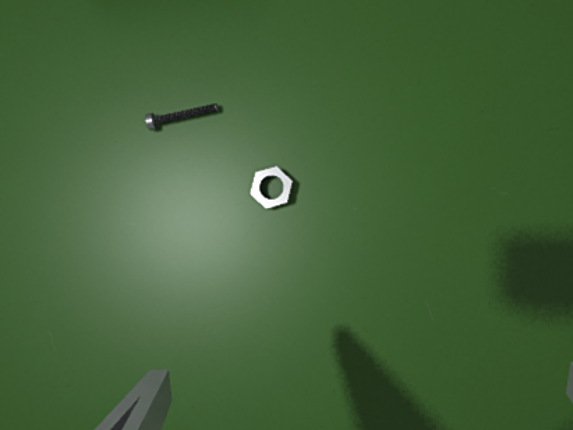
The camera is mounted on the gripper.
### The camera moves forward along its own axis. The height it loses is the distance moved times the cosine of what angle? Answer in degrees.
6°

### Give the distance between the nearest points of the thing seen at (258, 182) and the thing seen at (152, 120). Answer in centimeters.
3.3 centimetres

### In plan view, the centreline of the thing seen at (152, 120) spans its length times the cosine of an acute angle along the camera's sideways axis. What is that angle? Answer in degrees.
12°

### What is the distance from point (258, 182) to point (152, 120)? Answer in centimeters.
5.5 centimetres

